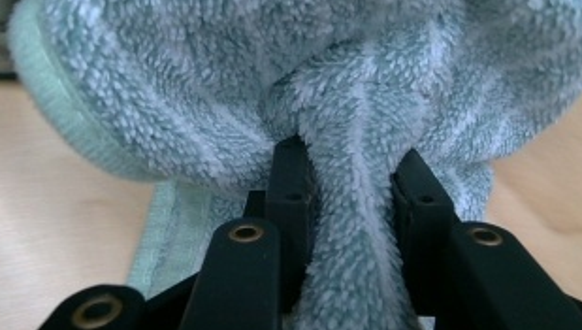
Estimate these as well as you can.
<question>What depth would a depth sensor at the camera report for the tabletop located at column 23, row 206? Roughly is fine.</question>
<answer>11 centimetres</answer>
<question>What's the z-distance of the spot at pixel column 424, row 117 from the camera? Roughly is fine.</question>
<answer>10 centimetres</answer>
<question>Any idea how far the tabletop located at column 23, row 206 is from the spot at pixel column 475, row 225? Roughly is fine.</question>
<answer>11 centimetres</answer>
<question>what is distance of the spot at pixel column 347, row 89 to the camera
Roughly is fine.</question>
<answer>9 centimetres</answer>
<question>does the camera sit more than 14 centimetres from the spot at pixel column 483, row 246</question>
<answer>nope</answer>
